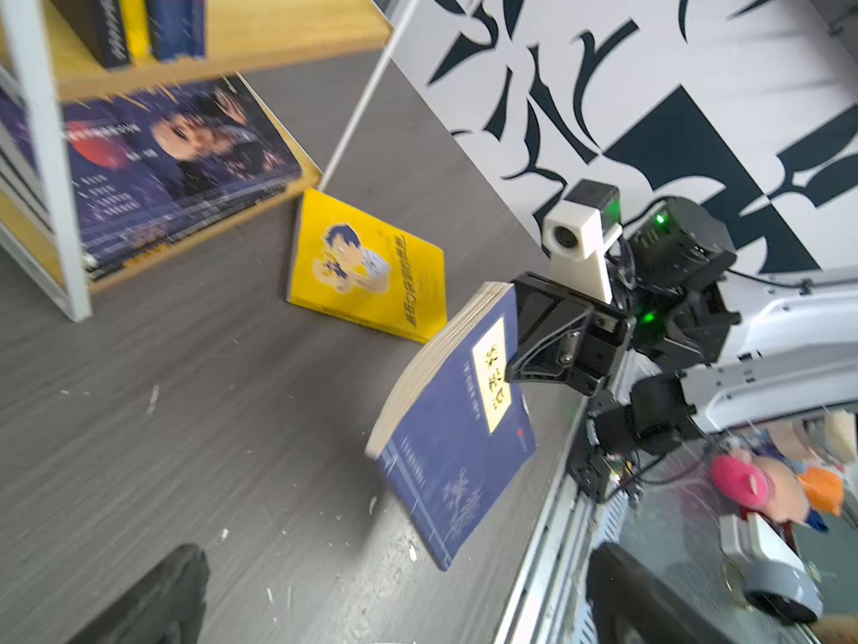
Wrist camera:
For the yellow book at (366, 275) and the navy book at (449, 447), which is farther from the camera?
In terms of distance to the camera, between the yellow book at (366, 275) and the navy book at (449, 447) the larger belongs to the yellow book.
How big is the yellow book at (366, 275) along its longest side?
The estimate for the length of the yellow book at (366, 275) is 204 millimeters.
